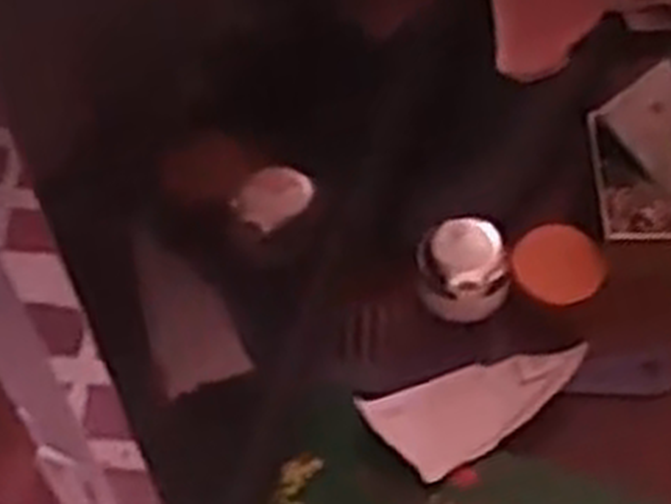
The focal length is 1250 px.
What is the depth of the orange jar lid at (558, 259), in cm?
79.5
